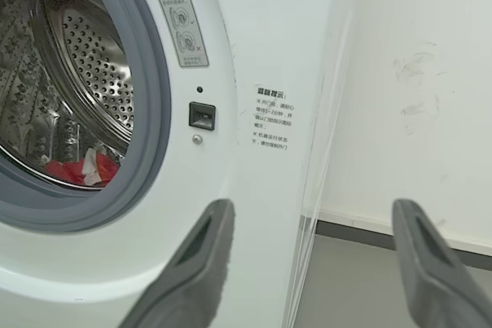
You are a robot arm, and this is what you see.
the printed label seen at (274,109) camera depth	0.312 meters
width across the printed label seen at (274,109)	0.033 meters
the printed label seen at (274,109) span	0.047 meters
